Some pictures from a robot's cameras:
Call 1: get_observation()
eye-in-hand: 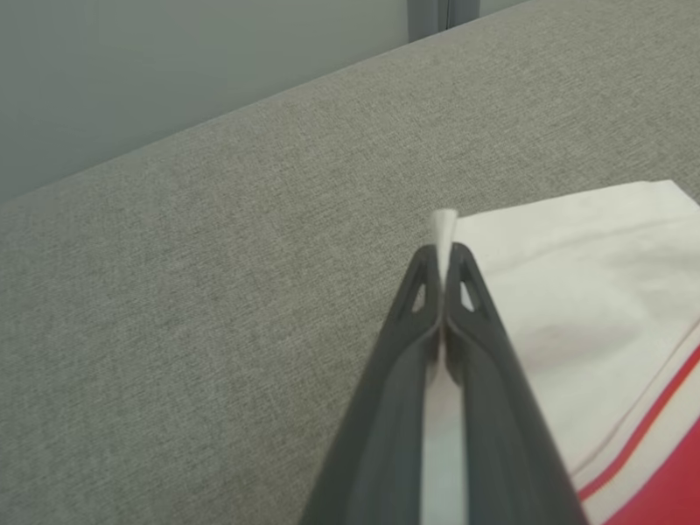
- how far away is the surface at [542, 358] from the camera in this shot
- The depth is 6 in.
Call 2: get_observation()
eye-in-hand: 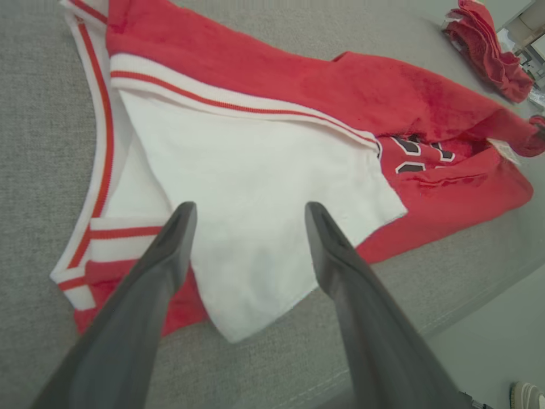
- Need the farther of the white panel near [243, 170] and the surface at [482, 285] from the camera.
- The surface at [482, 285] is farther.
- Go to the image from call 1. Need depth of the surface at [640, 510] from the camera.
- Roughly 5 in.
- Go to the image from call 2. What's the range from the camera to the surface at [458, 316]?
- Close to 10 in.
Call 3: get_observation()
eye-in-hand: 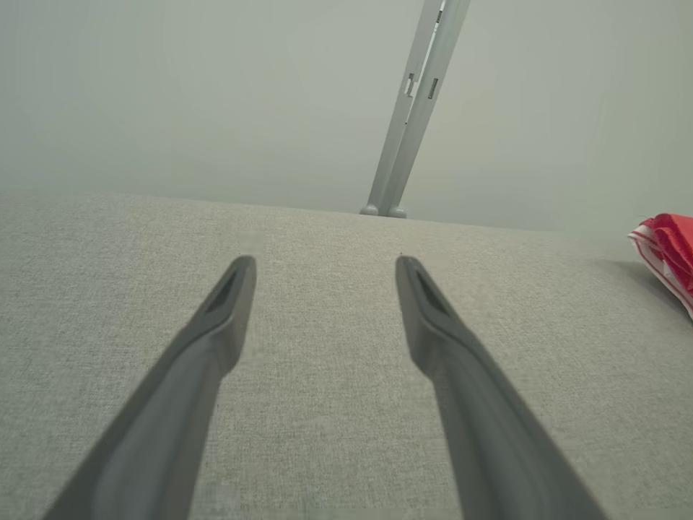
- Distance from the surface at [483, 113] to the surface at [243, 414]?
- Approximately 27 in.
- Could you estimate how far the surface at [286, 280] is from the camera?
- Estimated at 11 in.
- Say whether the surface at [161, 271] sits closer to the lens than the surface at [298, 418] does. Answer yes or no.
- No
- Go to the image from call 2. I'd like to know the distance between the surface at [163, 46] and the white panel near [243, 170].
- Approximately 3 in.
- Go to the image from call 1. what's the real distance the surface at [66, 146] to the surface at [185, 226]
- About 16 in.
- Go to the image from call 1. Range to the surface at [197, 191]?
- Roughly 8 in.
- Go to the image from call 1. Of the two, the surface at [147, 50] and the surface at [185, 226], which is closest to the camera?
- The closer one is the surface at [185, 226].
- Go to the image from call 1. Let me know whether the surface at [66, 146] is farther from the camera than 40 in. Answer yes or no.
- No
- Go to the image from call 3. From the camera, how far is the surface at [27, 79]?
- It's 19 in away.
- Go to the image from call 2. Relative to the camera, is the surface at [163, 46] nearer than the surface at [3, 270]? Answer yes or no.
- No
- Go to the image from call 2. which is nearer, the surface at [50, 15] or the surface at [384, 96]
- The surface at [50, 15] is closer to the camera.
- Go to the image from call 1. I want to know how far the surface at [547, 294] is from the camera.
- Depth: 6 in.
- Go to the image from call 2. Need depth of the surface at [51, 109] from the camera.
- Roughly 5 in.
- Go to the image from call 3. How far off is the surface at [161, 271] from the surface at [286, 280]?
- 4 in or so.
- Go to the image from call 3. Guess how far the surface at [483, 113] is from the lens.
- 27 in.
